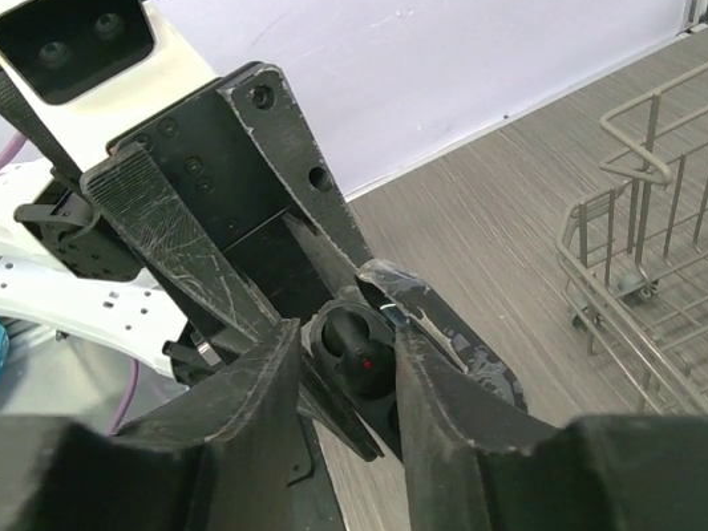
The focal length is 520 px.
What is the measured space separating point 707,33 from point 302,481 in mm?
755

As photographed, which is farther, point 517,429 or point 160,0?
point 160,0

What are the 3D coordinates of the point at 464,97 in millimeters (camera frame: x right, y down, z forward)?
(156, -238, 740)

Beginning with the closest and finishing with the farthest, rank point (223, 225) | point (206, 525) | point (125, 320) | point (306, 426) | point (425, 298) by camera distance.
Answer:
1. point (206, 525)
2. point (425, 298)
3. point (223, 225)
4. point (125, 320)
5. point (306, 426)

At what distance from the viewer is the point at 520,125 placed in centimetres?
69.1

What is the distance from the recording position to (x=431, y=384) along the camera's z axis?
0.097 m

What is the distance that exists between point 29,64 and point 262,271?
0.099m

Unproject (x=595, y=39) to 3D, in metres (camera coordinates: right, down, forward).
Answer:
(0.345, -0.323, 0.743)

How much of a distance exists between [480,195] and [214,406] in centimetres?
58.5

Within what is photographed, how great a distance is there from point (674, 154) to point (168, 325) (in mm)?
560

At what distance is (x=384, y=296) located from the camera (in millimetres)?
143

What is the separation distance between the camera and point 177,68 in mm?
175

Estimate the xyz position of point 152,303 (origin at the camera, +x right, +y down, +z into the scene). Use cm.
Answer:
(-17.0, 3.2, 43.7)

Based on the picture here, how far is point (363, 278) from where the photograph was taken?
14.8cm

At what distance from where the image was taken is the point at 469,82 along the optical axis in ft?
2.385

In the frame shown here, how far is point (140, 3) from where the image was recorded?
0.157 metres

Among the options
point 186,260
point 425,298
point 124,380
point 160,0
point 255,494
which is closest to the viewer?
point 255,494

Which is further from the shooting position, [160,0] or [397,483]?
[160,0]

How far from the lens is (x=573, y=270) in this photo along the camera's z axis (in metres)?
0.365

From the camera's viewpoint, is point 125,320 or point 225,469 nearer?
point 225,469

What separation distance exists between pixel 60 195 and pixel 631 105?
13.51 inches

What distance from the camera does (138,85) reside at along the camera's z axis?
0.569ft

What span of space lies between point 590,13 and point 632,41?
4.01 inches
